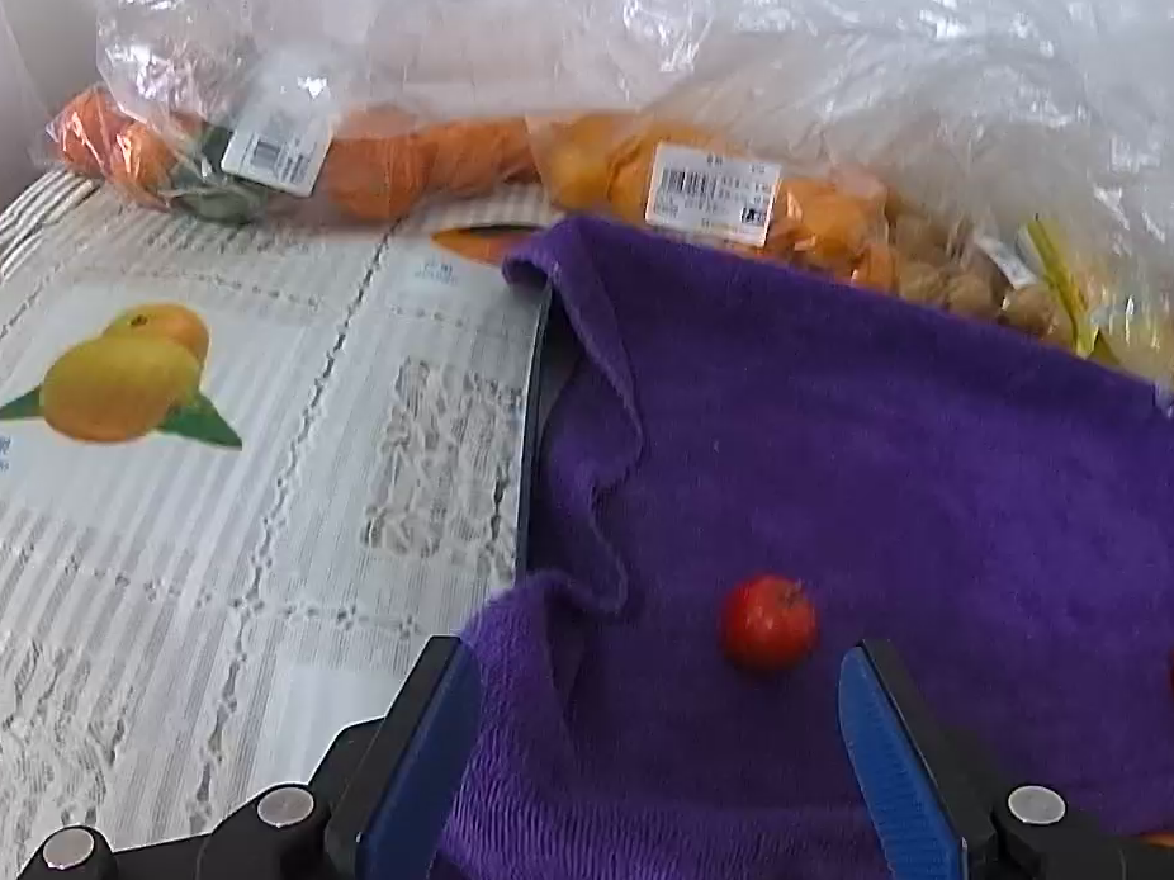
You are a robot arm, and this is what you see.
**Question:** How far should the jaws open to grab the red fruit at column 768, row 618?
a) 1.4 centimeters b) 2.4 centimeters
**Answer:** b

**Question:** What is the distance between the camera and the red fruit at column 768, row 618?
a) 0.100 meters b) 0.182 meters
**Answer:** b

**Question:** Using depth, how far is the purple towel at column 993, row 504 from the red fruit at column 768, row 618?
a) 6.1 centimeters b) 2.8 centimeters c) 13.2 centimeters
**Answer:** c

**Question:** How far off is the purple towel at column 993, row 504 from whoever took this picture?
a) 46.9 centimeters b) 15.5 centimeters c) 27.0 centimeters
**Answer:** c

